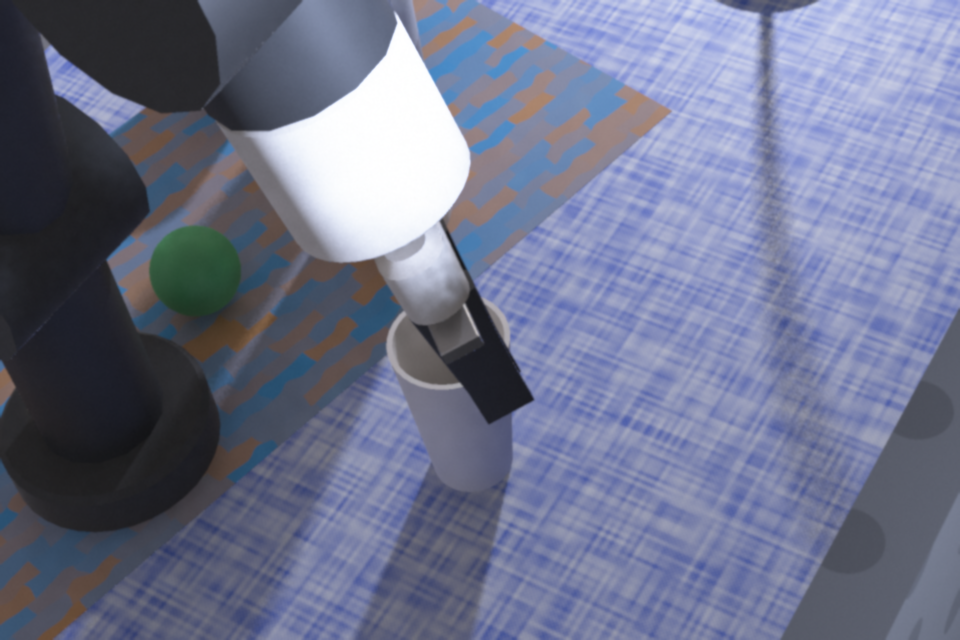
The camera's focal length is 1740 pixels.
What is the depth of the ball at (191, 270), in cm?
105.2
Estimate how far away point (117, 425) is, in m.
0.974
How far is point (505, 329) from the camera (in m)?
0.920
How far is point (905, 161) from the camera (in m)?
1.112
